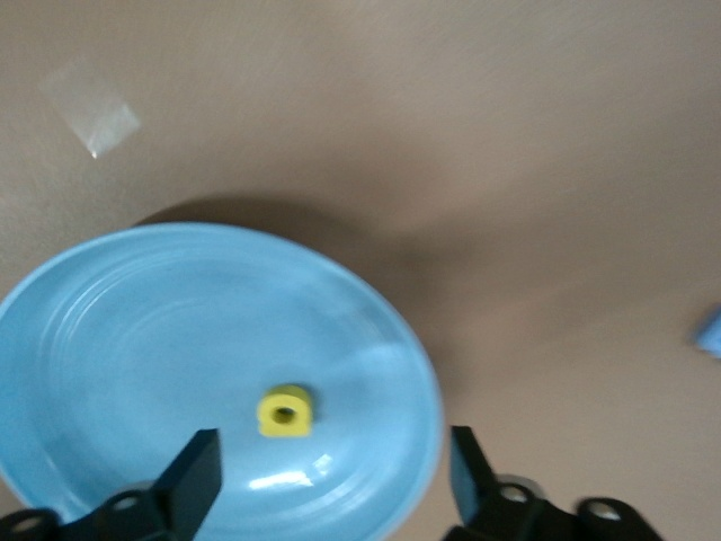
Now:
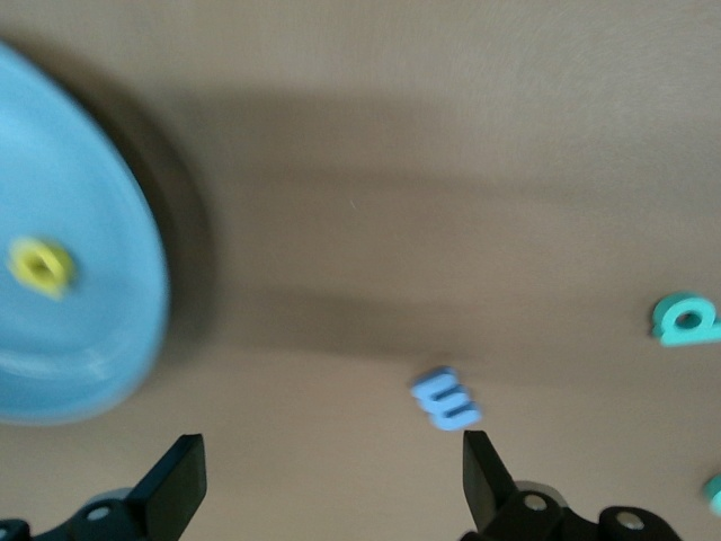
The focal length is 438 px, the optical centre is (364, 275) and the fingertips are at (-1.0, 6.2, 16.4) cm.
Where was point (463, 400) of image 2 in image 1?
out of view
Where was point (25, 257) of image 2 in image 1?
[272, 413]
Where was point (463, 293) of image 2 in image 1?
out of view
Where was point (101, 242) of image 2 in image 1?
[332, 361]
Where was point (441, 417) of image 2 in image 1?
out of view
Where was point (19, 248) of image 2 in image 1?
[263, 407]
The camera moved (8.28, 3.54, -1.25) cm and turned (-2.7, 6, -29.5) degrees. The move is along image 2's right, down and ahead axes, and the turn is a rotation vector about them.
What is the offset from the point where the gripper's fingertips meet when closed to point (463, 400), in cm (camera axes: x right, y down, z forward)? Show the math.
Same point in image 1: out of view, so can't triangulate
Estimated depth ≈ 23.7 cm
Right of the camera = (x − centre x) × depth ÷ focal length = (463 − 364) × 23.7 ÷ 438 = 5.4 cm
Down from the camera = (y − centre y) × depth ÷ focal length = (400 − 275) × 23.7 ÷ 438 = 6.8 cm
Offset = (right, down, depth) − fingertips = (5.4, 6.8, 23.7) − (-1.0, 6.2, 16.4) = (6.4, 0.6, 7.3) cm
If I closed now, would that point be between the fingertips? no
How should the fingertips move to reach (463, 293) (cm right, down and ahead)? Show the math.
Same point in image 1: out of view, so can't triangulate
Estimated depth ≈ 21.7 cm
Right of the camera = (x − centre x) × depth ÷ focal length = (463 − 364) × 21.7 ÷ 438 = 4.9 cm
Down from the camera = (y − centre y) × depth ÷ focal length = (293 − 275) × 21.7 ÷ 438 = 0.9 cm
Offset = (right, down, depth) − fingertips = (4.9, 0.9, 21.7) − (-1.0, 6.2, 16.4) = (5.9, -5.3, 5.3) cm
If I closed now, would that point be between the fingertips? no
